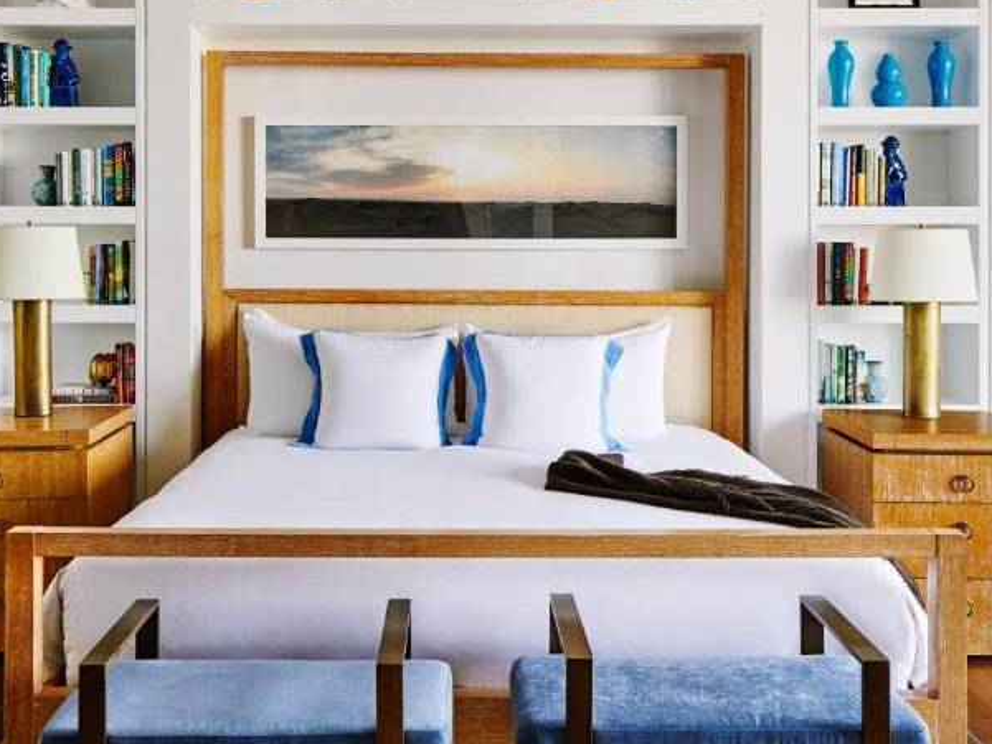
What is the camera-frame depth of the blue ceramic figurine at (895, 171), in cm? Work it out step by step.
Edges: (894, 135), (898, 206)
Physical size parallel to the image plane ~ 24.7 cm
Apparent size = sqrt((898 - 894)**2 + (206 - 135)**2) = 71 px
Focal length ~ 1160 px
Distance = focal length * physical size / apparent size = 1160 * 24.7 / 71 = 403.5 cm
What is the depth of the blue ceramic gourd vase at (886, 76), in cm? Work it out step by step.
Edges: (888, 52), (888, 107)
Physical size parallel to the image plane ~ 19.1 cm
Apparent size = 107 - 52 = 55 px
Distance = focal length * physical size / apparent size = 1160 * 19.1 / 55 = 402.8 cm
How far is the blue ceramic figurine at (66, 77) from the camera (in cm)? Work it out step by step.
Edges: (64, 38), (64, 107)
Physical size parallel to the image plane ~ 23.9 cm
Apparent size = 107 - 38 = 69 px
Distance = focal length * physical size / apparent size = 1160 * 23.9 / 69 = 401.8 cm
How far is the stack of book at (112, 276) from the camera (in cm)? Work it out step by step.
Edges: (109, 242), (109, 305)
Physical size parallel to the image plane ~ 21.6 cm
Apparent size = 305 - 242 = 63 px
Distance = focal length * physical size / apparent size = 1160 * 21.6 / 63 = 397.7 cm
